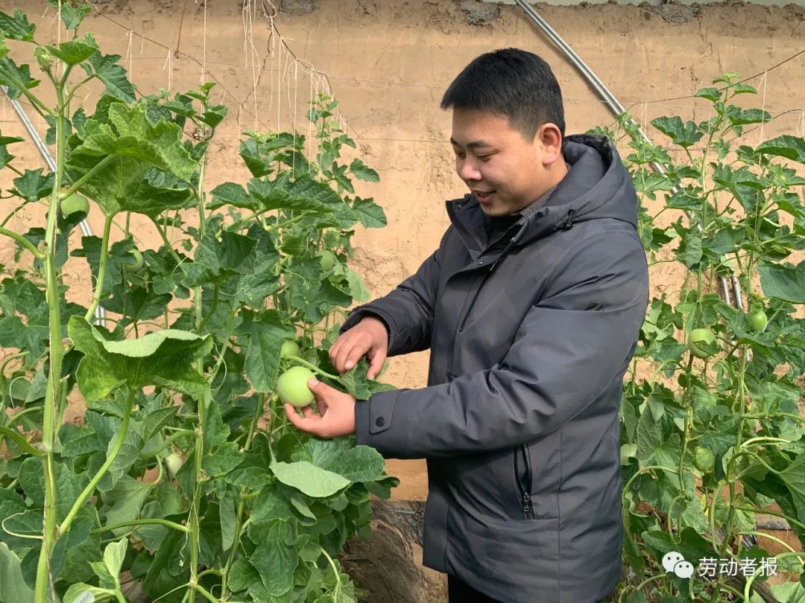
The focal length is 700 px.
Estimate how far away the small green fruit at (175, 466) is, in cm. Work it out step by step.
Opposite edges: (174, 452), (174, 477)
True span ≈ 5.4 cm
Apparent span = 477 - 452 = 25 px
Depth = focal length · true span / apparent span = 700 · 5.4 / 25 = 151.2 cm
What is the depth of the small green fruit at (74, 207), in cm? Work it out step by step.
Opposite edges: (60, 205), (89, 205)
True span ≈ 5.8 cm
Apparent span = 89 - 60 = 29 px
Depth = focal length · true span / apparent span = 700 · 5.8 / 29 = 140.0 cm
